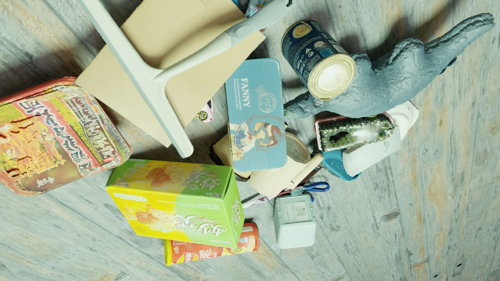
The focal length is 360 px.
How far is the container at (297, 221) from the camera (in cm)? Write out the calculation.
Edges: (295, 195), (295, 247)
Physical size parallel to the image plane ≈ 11.9 cm
Size in the image = 247 − 195 = 52 px
Distance from the camera = focal length × physical size ÷ size in the image = 360 × 11.9 ÷ 52 = 82.4 cm
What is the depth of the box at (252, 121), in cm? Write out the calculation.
Edges: (251, 59), (260, 170)
Physical size parallel to the image plane ≈ 17.3 cm
Size in the image = √((260 − 251)² + (170 − 59)²) = 111 px
Distance from the camera = focal length × physical size ÷ size in the image = 360 × 17.3 ÷ 111 = 56.1 cm
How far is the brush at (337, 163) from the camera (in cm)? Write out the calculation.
Edges: (321, 151), (360, 174)
Physical size parallel to the image plane ≈ 9.4 cm
Size in the image = √((360 − 321)² + (174 − 151)²) = 45 px
Distance from the camera = focal length × physical size ÷ size in the image = 360 × 9.4 ÷ 45 = 75.2 cm
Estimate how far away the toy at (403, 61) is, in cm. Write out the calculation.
Edges: (284, 114), (493, 19)
Physical size parallel to the image plane ≈ 38.9 cm
Size in the image = √((493 − 284)² + (114 − 19)²) = 230 px
Distance from the camera = focal length × physical size ÷ size in the image = 360 × 38.9 ÷ 230 = 60.9 cm
